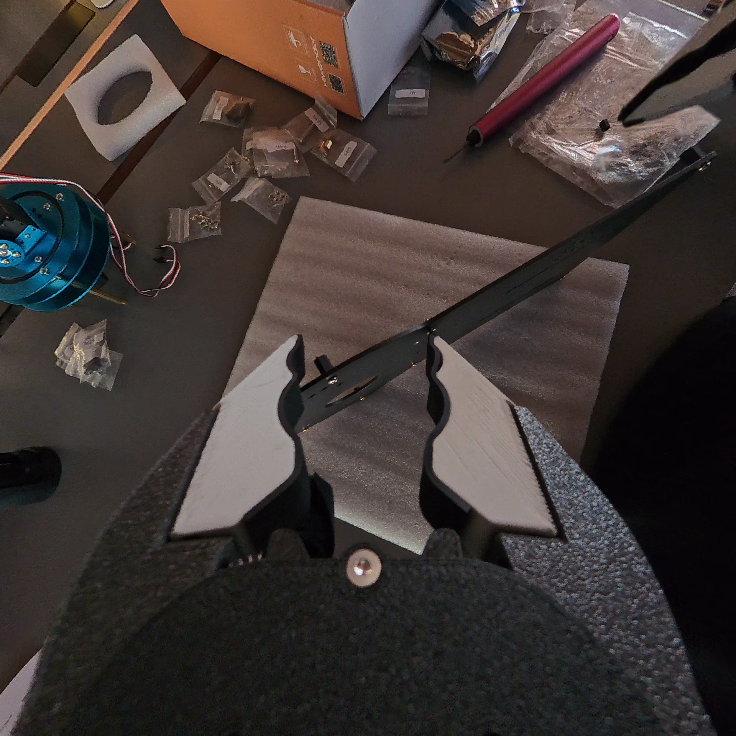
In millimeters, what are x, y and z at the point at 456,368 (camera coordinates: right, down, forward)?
(32, 0, 110)

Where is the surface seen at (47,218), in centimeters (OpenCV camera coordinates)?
(-28.8, -13.4, 27.7)

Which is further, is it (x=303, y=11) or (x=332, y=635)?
(x=303, y=11)

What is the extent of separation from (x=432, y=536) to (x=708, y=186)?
39.0 centimetres

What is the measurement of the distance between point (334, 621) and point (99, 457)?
382 mm

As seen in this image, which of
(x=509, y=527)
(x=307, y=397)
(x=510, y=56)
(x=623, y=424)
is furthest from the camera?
(x=510, y=56)

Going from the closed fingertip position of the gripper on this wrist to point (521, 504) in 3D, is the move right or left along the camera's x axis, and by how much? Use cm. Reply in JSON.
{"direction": "right", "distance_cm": 3.3}

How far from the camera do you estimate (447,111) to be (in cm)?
31.3

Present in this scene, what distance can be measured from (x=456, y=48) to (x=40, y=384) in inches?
21.98

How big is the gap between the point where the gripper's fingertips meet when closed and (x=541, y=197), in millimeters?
250

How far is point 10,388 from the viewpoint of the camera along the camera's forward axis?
0.34 meters

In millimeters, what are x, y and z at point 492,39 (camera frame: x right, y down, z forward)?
(120, -318, 299)

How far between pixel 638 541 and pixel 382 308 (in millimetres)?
254

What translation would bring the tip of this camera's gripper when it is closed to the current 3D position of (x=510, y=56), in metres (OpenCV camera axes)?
(0.143, -0.300, 0.159)

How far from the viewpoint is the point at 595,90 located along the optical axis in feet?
0.95

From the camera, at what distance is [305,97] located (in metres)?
0.34

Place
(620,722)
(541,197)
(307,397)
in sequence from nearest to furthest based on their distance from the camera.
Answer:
1. (620,722)
2. (307,397)
3. (541,197)

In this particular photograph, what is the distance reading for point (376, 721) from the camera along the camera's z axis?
3.7 centimetres

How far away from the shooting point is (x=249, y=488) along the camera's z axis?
0.224ft

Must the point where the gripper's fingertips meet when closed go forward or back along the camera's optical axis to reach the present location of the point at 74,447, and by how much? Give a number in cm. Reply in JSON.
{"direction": "forward", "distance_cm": 16.7}

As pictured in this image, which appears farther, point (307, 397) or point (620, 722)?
point (307, 397)

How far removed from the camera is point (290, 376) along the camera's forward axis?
0.10 meters

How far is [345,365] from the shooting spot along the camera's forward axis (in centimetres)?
14.0

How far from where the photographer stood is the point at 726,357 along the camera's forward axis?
0.709 feet

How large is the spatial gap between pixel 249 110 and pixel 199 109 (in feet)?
0.22

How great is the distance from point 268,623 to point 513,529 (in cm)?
4.7

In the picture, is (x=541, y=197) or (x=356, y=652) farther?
(x=541, y=197)
